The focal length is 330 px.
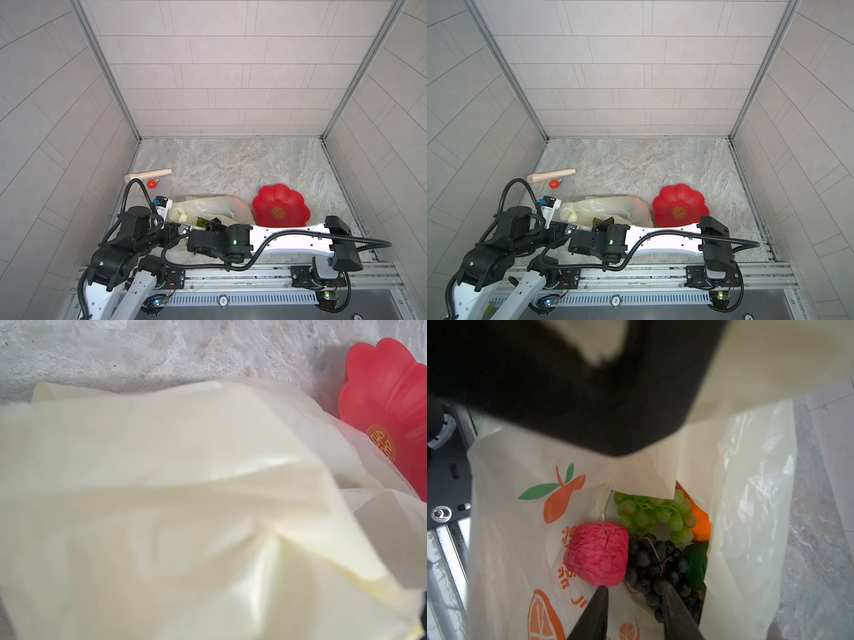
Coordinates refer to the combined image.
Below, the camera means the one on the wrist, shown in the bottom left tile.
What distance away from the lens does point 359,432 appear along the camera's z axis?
1.439 ft

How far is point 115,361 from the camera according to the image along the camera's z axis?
338 mm

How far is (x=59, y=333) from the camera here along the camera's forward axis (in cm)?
32.5

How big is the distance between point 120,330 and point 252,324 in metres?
0.166

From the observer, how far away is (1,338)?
30.3 cm

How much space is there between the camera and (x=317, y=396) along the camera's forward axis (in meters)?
0.439

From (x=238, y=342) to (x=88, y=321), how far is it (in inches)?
6.53

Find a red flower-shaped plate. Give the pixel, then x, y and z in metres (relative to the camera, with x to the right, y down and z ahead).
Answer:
(404,429), at (0.295, -0.071, 0.500)

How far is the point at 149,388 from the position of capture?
13.54 inches

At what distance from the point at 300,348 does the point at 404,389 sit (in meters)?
0.184

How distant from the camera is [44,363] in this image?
311 millimetres

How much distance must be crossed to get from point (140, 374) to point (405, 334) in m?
0.482

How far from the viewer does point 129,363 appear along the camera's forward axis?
1.128 feet

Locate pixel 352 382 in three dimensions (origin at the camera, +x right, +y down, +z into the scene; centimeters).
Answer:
(18.5, -11.9, 44.2)

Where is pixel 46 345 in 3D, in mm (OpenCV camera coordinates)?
(-148, -111, 317)
